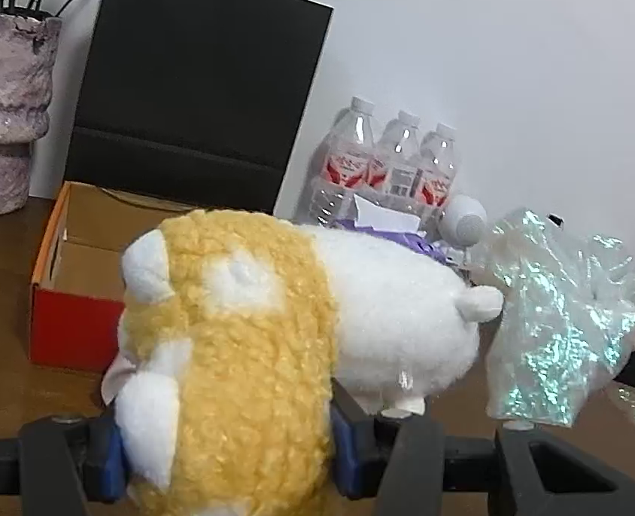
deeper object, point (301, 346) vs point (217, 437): Point (301, 346).
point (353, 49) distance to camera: 29.7 inches.
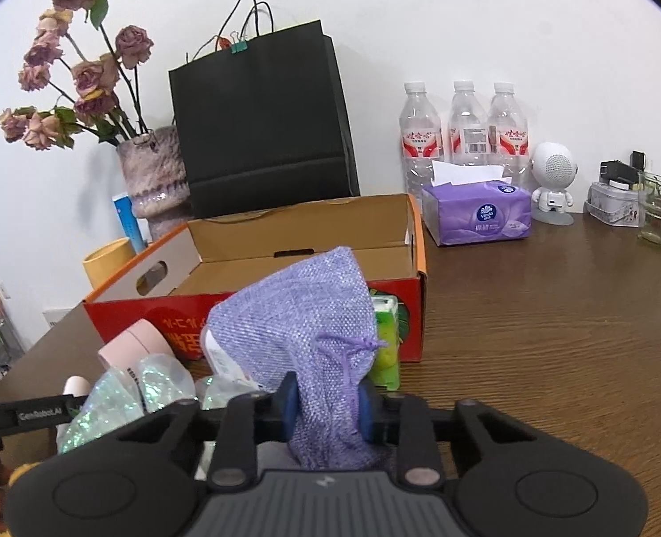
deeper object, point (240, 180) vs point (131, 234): Point (131, 234).
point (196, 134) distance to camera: 17.7 inches.
